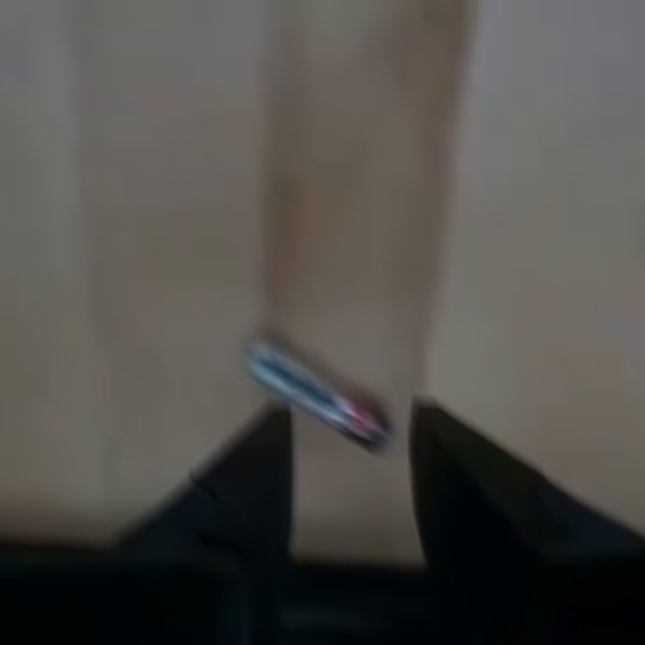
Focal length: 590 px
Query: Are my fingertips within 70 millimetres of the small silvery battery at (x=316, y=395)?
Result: yes
